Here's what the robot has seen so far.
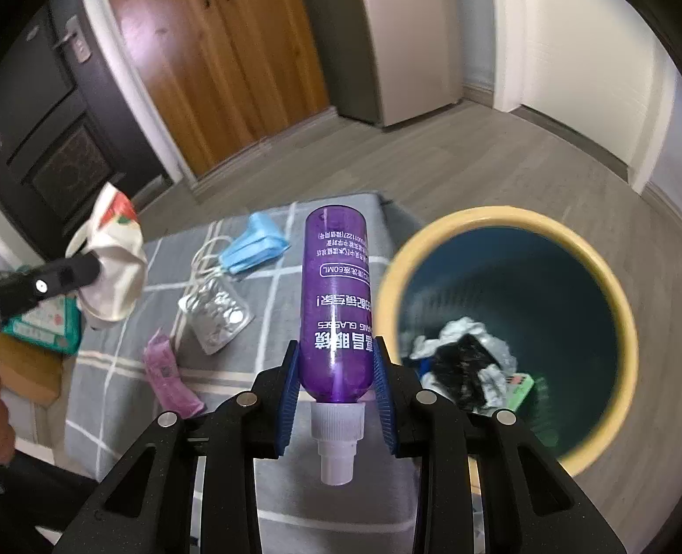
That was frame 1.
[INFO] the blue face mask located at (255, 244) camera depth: 0.278m
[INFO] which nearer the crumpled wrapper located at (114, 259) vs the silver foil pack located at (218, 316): the crumpled wrapper
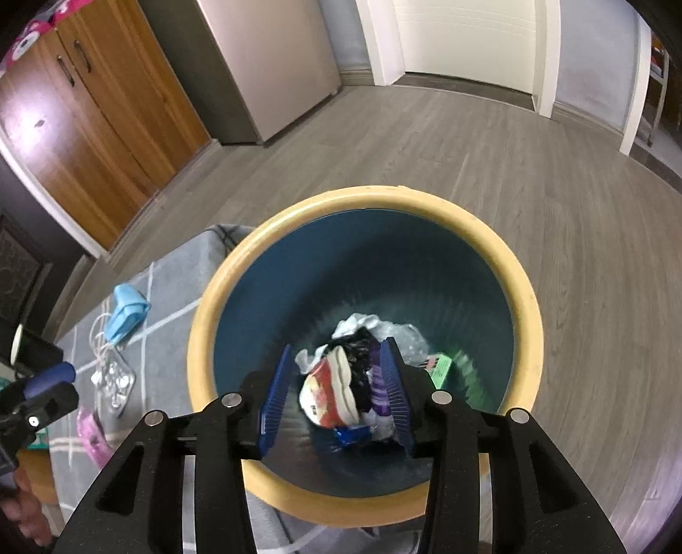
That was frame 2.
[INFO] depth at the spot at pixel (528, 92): 0.830m
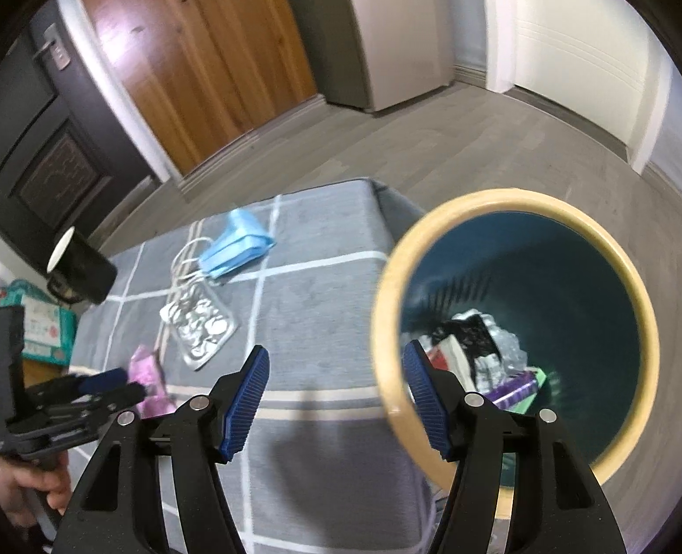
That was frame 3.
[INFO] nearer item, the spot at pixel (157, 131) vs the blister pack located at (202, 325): the blister pack located at (202, 325)
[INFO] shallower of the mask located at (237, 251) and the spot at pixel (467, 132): the mask located at (237, 251)
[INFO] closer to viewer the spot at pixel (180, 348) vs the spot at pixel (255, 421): the spot at pixel (255, 421)
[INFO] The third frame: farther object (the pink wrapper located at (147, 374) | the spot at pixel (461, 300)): the spot at pixel (461, 300)
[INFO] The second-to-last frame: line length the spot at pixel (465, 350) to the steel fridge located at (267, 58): 1.011m
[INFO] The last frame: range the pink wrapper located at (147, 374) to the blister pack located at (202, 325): 0.080m
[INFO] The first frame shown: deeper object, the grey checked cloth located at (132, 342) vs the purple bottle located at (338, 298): the grey checked cloth
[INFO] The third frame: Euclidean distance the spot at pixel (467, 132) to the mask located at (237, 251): 0.808m
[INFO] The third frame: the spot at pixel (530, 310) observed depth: 0.288m
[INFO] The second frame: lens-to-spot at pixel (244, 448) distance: 0.059m
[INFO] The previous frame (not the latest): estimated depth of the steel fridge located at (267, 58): 0.677m
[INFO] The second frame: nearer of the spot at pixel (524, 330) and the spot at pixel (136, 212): the spot at pixel (524, 330)
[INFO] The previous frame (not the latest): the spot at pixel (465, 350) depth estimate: 0.279m
